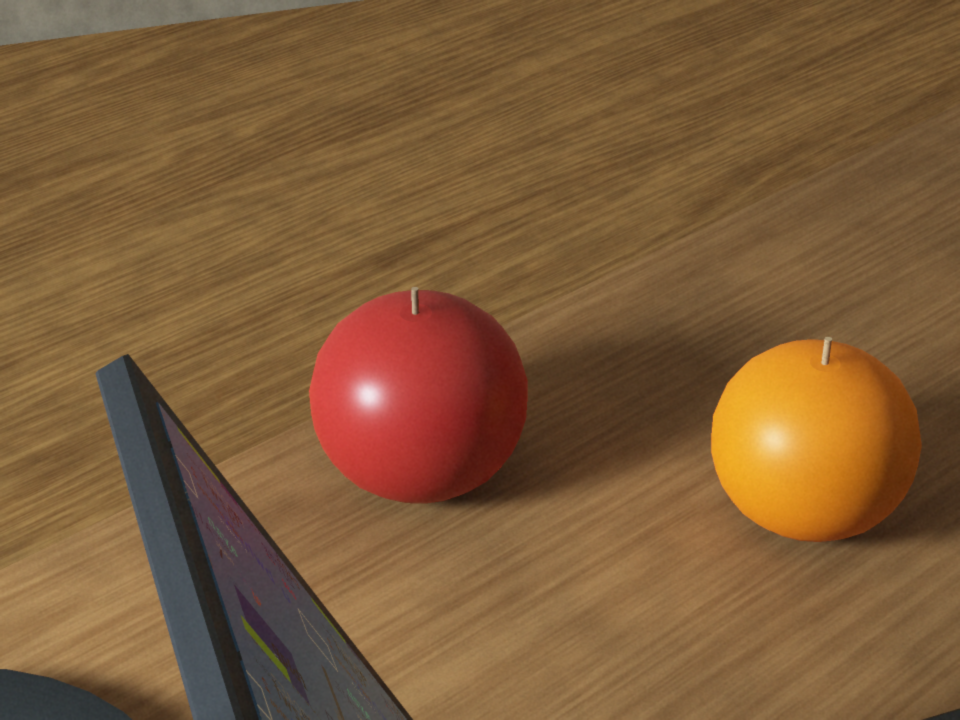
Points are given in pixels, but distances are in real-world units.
How far is the spot at pixel (542, 113) from the spot at pixel (492, 442)? No need to be exact.

approximately 84 inches

which one is more distant the spot at pixel (904, 128) or the spot at pixel (479, 405)

the spot at pixel (904, 128)

What's the depth of the spot at pixel (492, 442) in this frame? No need to be exact.

approximately 23 inches

From where the camera stands, is the spot at pixel (568, 7) or the spot at pixel (439, 418) closer?

the spot at pixel (439, 418)

I'm wondering how far the spot at pixel (439, 418) is from the spot at pixel (568, 7). No need to be exact.

approximately 99 inches

Find which of the spot at pixel (394, 526) and the spot at pixel (542, 113) lies farther from the camera.

the spot at pixel (542, 113)

Determine the distance from the spot at pixel (904, 128) to the spot at pixel (394, 526). No need to be exact.

approximately 85 inches

